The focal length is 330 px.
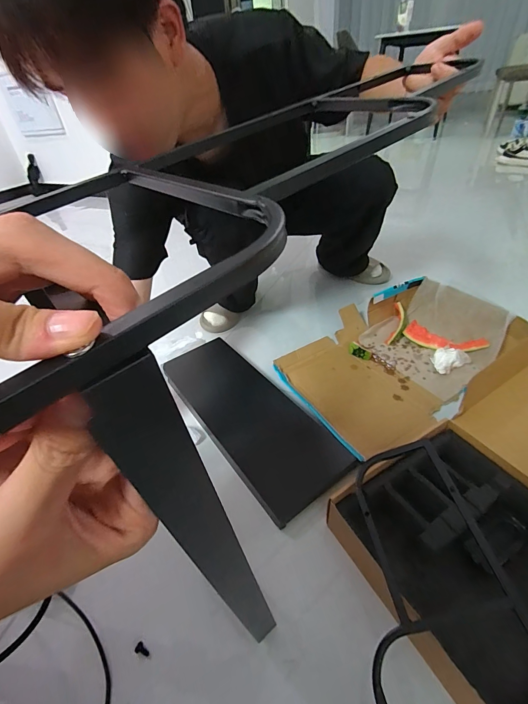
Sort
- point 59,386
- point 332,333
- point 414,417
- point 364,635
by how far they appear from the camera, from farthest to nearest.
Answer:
point 332,333
point 414,417
point 364,635
point 59,386

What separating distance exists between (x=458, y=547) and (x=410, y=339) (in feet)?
1.60

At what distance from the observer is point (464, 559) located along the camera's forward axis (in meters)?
0.45

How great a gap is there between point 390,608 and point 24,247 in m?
0.54

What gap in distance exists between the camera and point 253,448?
2.034ft

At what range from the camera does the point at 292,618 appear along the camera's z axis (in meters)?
0.43

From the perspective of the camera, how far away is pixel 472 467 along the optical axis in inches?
19.71

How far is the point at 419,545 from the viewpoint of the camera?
0.47 metres

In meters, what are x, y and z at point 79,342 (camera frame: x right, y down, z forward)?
(-0.053, -0.003, 0.095)

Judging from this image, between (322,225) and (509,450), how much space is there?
0.62 metres

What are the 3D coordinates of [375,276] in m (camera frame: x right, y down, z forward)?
(0.363, -0.245, 1.077)

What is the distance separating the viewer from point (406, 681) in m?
0.40

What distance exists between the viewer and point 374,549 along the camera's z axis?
1.393ft

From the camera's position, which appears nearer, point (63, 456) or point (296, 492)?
point (63, 456)

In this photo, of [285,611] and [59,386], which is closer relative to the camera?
[59,386]

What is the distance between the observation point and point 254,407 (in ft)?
2.24

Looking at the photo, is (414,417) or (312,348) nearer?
(414,417)

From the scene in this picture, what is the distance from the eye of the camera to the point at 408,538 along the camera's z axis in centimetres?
48.0

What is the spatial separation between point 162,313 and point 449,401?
0.72m

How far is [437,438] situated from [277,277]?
85.0 cm

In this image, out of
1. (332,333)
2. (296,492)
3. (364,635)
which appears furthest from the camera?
(332,333)

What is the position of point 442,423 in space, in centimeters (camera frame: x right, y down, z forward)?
(30.4, 12.1, 56.3)

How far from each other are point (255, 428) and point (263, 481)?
0.10m
